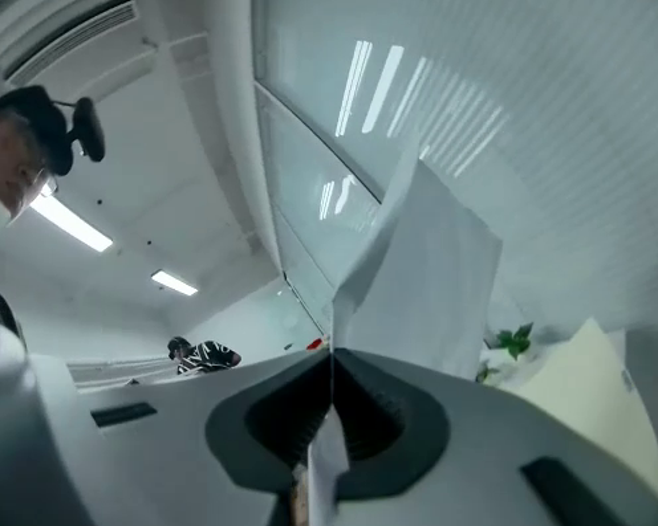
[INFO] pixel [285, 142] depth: 1.01 m.
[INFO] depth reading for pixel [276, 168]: 1.38 m.
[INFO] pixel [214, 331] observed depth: 4.18 m.
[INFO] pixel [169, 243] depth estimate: 2.86 m.
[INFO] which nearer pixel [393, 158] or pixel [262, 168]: Pixel [393, 158].
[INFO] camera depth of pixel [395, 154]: 0.50 m.
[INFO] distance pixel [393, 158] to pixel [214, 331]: 4.99 m.
